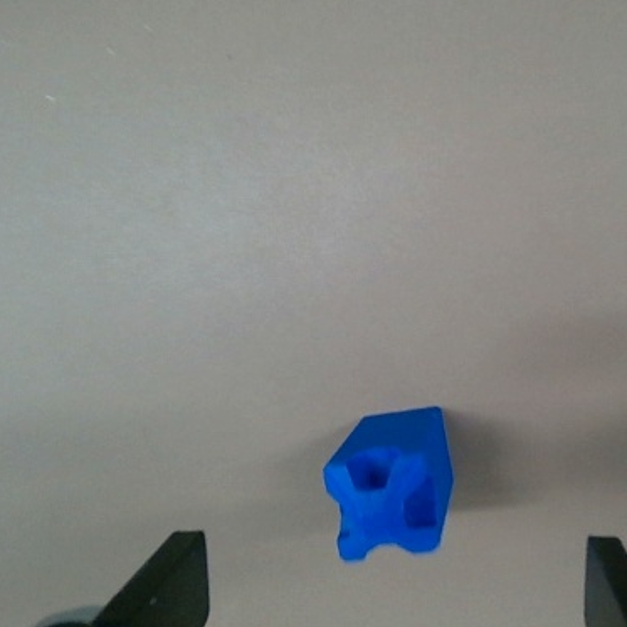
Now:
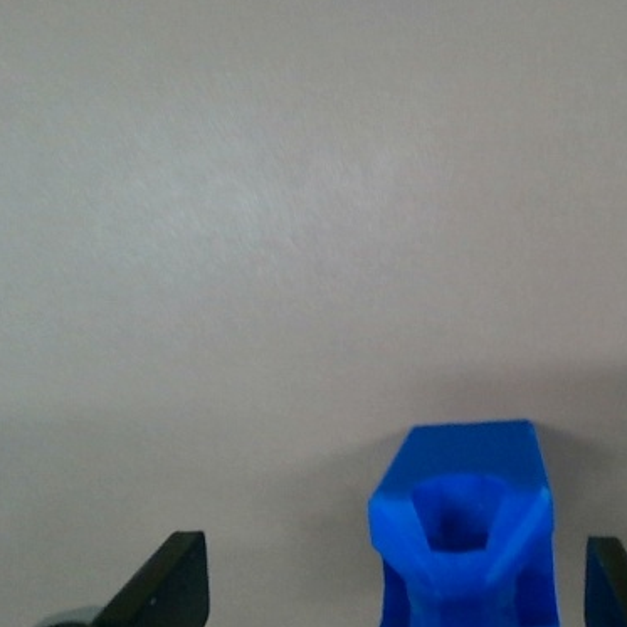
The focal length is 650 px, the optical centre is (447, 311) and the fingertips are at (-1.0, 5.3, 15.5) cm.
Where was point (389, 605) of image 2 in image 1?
[339, 525]
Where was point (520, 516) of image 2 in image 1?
[408, 469]
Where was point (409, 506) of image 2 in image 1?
[344, 467]
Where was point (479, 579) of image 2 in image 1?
[385, 504]
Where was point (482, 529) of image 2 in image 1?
[390, 477]
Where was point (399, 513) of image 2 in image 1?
[340, 473]
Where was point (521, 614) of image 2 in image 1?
[411, 521]
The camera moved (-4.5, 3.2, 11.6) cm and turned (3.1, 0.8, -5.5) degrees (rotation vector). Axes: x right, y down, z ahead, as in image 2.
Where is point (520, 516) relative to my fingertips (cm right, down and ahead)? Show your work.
Same point in image 1: (408, 469)
Lens distortion: small
Corrected for the turn = (408, 469) rotated by (-3.1, -0.8, 5.5) degrees = (381, 502)
Disparity in x = 381 - 520 = -139 px
Pixels from centre = 381 - 447 = -66 px
Depth = (focal length * move right - pixels from centre * move ahead) / disparity = (650 * (-4.5) - (-66) * 11.6) / (-139) = (-2925 - (-765.6)) / (-139) = -2159.4 / (-139) = 15.5 cm
Right of the camera = (x - centre x) * depth / focal length = (520 - 447) * 15.5 / 650 = 1.7 cm
Down from the camera = (y - centre y) * depth / focal length = (516 - 311) * 15.5 / 650 = 4.9 cm
From the fingertips = (right, down, depth) - fingertips = (1.7, 4.9, 15.5) - (-1.0, 5.3, 15.5) = (2.7, -0.4, 0.0) cm
Between the fingers? maybe
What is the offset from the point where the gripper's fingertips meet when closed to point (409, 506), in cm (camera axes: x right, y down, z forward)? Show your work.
Same point in image 1: (344, 467)
Lens distortion: small
Corrected for the turn = (344, 467) rotated by (-3.1, -0.8, 5.5) degrees = (317, 494)
Disparity in x = 317 - 409 = -92 px
Pixels from centre = 317 - 447 = -130 px
Depth = (focal length * move right - pixels from centre * move ahead) / disparity = (650 * (-4.5) - (-130) * 11.6) / (-92) = (-2925 - (-1508)) / (-92) = -1417 / (-92) = 15.4 cm
Right of the camera = (x - centre x) * depth / focal length = (409 - 447) * 15.4 / 650 = -0.9 cm
Down from the camera = (y - centre y) * depth / focal length = (506 - 311) * 15.4 / 650 = 4.6 cm
From the fingertips = (right, down, depth) - fingertips = (-0.9, 4.6, 15.4) - (-1.0, 5.3, 15.5) = (0.1, -0.7, -0.1) cm
Between the fingers? yes
